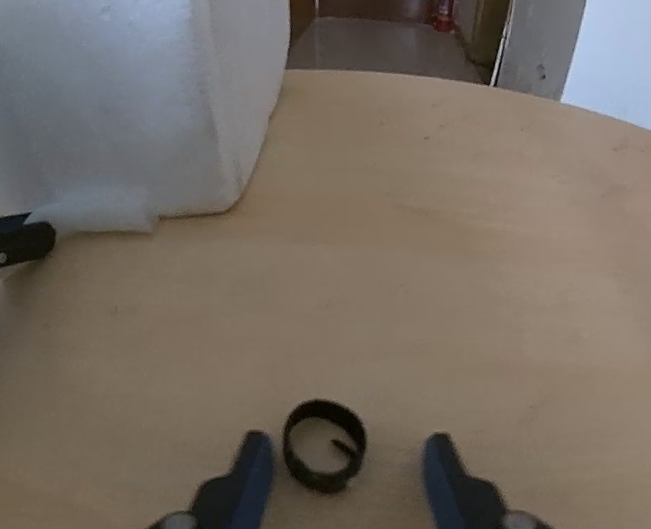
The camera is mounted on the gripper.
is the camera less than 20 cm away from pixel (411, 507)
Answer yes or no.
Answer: Yes.
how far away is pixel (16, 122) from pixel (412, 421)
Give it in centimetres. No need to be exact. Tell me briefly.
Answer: ~21 cm
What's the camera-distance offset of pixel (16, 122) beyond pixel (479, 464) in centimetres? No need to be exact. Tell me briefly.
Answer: 4 cm.
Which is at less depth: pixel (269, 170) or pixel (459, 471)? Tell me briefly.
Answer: Pixel (459, 471) is nearer.
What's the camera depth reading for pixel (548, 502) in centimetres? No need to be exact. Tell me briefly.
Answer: I'd estimate 10 cm.
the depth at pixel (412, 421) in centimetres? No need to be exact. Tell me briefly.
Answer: 13 cm or so.
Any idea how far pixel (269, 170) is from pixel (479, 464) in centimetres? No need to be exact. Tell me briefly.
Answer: I get 18 cm.
